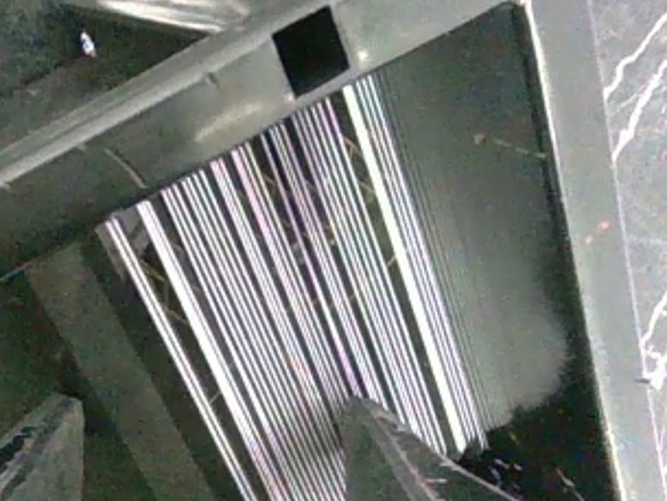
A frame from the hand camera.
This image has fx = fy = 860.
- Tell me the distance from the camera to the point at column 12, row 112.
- 13.5 cm
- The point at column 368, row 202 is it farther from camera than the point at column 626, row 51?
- no
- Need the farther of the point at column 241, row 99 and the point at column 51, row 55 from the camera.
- the point at column 51, row 55
